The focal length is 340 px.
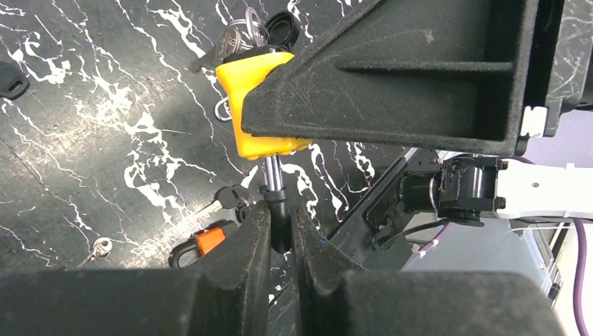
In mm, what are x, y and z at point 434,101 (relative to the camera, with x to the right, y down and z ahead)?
(42, -20, 104)

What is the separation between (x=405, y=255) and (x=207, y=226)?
0.326 m

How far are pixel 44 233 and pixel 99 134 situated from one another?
0.317 feet

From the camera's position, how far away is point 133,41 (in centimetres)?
32.7

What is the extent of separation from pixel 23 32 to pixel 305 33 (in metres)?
0.305

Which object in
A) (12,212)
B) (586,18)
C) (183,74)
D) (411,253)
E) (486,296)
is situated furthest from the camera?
(411,253)

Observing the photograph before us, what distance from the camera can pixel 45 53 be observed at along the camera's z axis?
285mm

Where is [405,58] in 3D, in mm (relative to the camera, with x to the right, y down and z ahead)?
(34, -34, 105)

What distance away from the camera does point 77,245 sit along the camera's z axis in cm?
28.8

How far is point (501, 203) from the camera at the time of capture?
15.63 inches

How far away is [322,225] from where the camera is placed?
44.3 cm

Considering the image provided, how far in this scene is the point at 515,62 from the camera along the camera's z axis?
92 millimetres

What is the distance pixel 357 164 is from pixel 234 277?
0.429 meters

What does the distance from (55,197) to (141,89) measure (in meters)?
0.125

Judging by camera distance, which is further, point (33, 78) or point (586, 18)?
point (33, 78)

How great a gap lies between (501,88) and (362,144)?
0.402 m

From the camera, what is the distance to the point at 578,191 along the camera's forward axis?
0.359 metres

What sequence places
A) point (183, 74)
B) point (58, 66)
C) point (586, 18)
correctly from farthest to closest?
point (183, 74), point (58, 66), point (586, 18)

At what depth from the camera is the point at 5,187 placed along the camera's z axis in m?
0.263

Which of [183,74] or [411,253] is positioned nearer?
[183,74]

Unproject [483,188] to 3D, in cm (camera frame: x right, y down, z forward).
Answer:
(22.4, 2.5, 41.0)

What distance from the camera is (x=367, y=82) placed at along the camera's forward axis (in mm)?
106

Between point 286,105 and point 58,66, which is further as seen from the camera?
point 58,66
